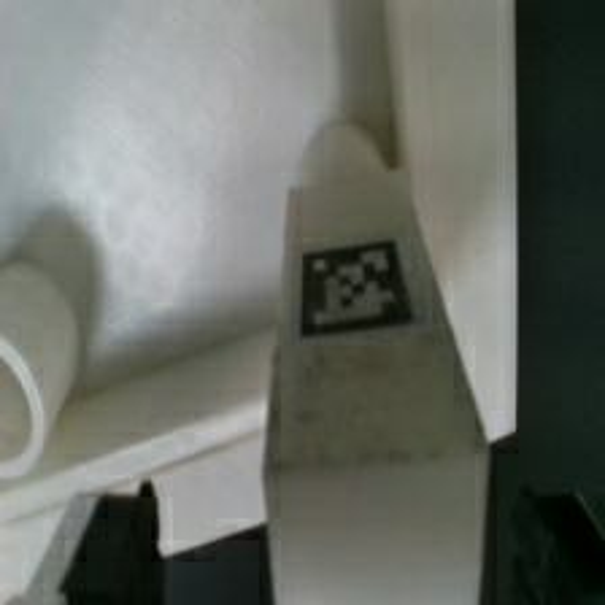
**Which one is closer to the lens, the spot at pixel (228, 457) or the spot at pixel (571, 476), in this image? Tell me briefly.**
The spot at pixel (228, 457), I think.

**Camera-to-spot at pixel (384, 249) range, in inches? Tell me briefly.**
The spot at pixel (384, 249) sits about 3.5 inches away.

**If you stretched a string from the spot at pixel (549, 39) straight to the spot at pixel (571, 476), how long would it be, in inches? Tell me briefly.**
About 4.1 inches, straight-line.

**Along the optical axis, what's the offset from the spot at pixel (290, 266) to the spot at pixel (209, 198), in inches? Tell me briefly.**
The gap is 1.8 inches.

